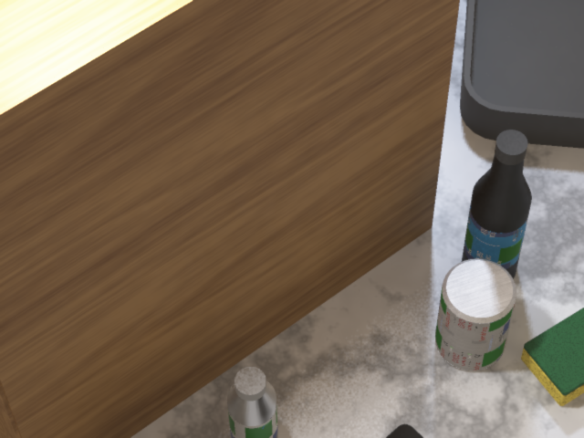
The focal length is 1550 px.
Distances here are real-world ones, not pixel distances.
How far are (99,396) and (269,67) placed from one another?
15.47 inches

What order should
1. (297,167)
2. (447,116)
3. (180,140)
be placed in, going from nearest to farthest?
(180,140) → (297,167) → (447,116)

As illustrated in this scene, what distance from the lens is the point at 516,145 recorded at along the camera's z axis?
1484 millimetres

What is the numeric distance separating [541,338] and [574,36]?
0.430m

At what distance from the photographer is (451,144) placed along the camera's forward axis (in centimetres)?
176.8

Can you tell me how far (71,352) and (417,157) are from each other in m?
0.412

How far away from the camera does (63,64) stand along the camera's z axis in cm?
109.5

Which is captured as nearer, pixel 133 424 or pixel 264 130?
pixel 264 130

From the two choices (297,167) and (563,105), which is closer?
(297,167)

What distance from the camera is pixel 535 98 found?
5.903ft

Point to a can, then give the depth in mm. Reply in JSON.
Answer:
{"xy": [474, 314], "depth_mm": 1523}

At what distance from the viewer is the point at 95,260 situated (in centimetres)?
128.9

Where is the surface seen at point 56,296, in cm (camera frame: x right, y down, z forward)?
(-19.6, 6.4, 128.8)

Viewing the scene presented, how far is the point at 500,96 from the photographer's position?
1801 millimetres

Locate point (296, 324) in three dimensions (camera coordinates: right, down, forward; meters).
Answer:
(0.004, 0.112, 1.645)

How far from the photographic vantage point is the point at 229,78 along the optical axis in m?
1.230

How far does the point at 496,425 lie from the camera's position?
62.16 inches

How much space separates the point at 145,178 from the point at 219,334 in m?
0.330
